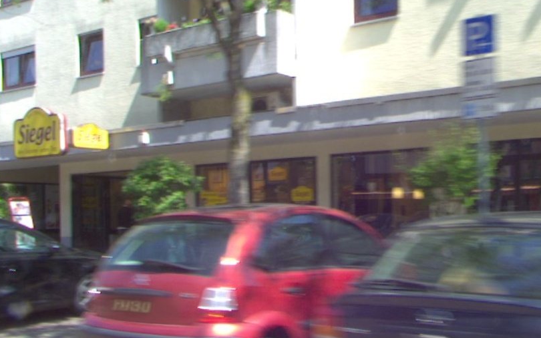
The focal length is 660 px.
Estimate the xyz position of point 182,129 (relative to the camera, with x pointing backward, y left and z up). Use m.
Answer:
(-14.79, 1.87, 0.81)

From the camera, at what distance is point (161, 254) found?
481cm

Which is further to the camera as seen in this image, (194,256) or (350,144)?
(350,144)

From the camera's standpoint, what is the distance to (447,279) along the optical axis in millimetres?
3619

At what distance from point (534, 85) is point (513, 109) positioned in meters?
0.49

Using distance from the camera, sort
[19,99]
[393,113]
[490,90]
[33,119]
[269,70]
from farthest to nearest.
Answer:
[19,99], [33,119], [269,70], [393,113], [490,90]

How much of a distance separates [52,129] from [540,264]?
15.6 meters

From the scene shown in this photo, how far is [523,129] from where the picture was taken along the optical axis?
475 inches

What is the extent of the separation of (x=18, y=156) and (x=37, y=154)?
82 cm

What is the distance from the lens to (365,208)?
64.7 feet

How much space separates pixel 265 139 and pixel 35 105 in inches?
411

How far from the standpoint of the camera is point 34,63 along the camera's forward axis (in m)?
22.8

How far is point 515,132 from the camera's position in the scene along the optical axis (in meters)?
12.1

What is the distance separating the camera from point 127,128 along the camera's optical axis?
62.7ft

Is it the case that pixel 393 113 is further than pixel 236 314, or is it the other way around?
pixel 393 113

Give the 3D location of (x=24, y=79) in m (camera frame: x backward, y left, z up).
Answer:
(-22.47, 7.81, 2.73)

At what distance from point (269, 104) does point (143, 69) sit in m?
3.40

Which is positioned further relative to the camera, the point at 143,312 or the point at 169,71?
the point at 169,71

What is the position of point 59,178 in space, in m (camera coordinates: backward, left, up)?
(-25.92, 7.82, -0.40)

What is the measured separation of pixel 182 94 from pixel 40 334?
28.5 ft

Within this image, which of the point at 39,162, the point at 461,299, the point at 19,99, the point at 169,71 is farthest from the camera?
the point at 19,99

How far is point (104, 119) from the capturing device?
64.8ft

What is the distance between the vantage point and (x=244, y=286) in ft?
15.1
